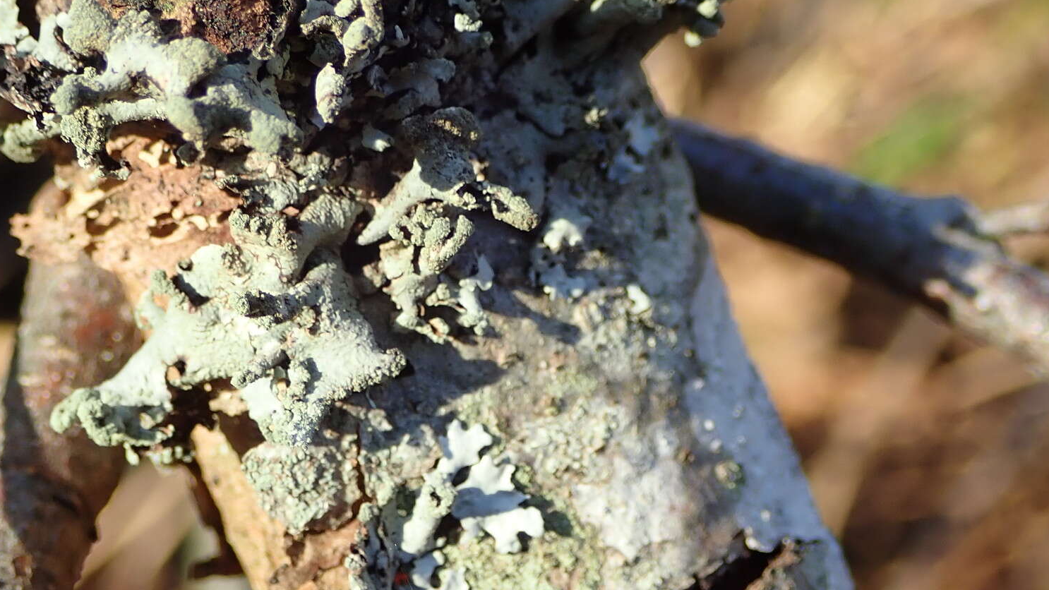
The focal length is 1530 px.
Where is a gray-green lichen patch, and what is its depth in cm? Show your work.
Position in the image: (248, 335)
Opposite edges: (57, 428), (349, 283)
Span in pixels = sqrt((349 - 57)**2 + (428 - 283)**2) = 326 px
Physical span ~ 1.2 cm
Depth = focal length * physical span / span in pixels = 1530 * 1.2 / 326 = 5.6 cm
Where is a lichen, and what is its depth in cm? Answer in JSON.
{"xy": [432, 566], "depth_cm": 6.2}
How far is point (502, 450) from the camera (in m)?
0.062
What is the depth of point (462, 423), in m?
0.062
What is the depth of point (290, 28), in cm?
5.7
